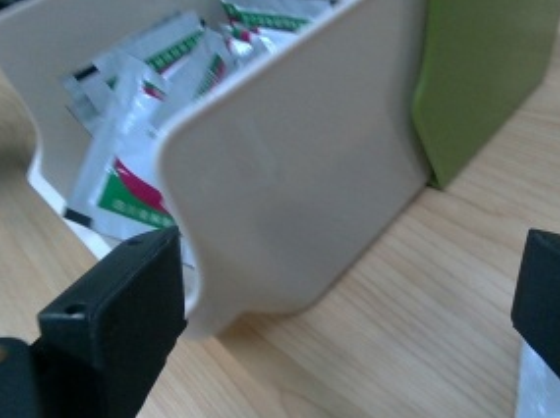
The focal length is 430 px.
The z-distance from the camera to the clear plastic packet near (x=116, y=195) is 7 in.
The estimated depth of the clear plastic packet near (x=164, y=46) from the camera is 8 in.
